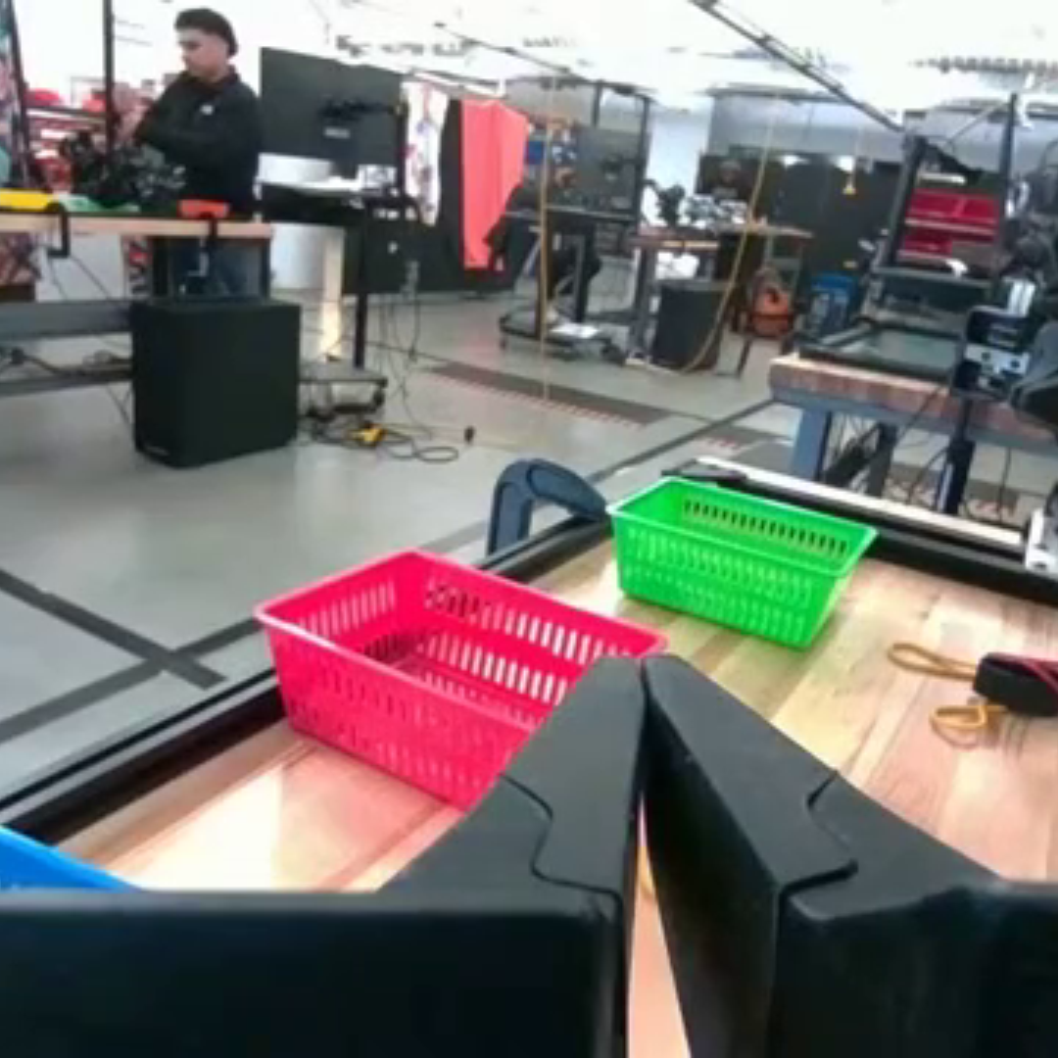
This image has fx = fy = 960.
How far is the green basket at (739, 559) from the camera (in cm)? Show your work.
True size ~ 14.0 cm
Edge pixels: (616, 528), (840, 589)
Apparent size = sqrt((840 - 616)**2 + (589 - 528)**2) = 232 px
Depth = focal length * true size / apparent size = 960 * 14.0 / 232 = 57.9 cm
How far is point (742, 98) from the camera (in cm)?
490.9
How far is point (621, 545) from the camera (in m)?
0.603
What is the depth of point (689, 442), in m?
4.442
